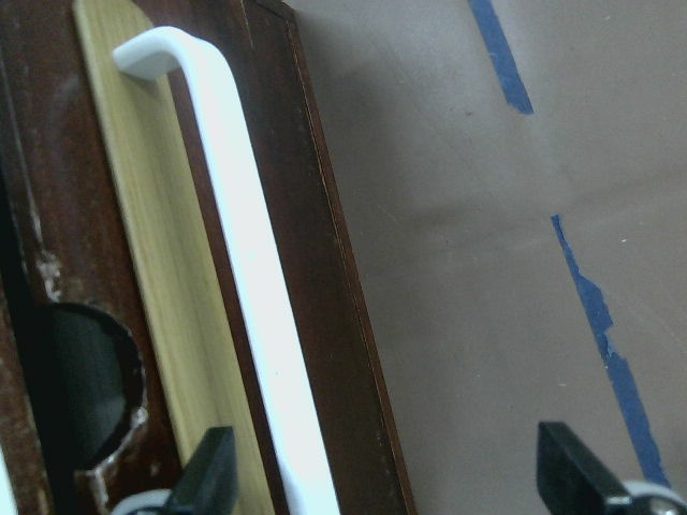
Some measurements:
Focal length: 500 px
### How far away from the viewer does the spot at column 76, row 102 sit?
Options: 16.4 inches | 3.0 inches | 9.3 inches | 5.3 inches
5.3 inches

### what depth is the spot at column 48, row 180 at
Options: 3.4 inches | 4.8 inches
4.8 inches

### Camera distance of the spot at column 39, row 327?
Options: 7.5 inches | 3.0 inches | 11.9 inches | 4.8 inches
4.8 inches

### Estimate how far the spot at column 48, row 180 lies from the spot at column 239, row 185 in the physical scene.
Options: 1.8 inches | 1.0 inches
1.8 inches

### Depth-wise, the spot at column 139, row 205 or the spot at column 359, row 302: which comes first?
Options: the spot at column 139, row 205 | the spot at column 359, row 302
the spot at column 139, row 205

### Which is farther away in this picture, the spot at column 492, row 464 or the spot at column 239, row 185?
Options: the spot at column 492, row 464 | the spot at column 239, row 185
the spot at column 492, row 464

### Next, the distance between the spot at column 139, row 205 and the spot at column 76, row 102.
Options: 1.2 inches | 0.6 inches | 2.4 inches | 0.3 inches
1.2 inches

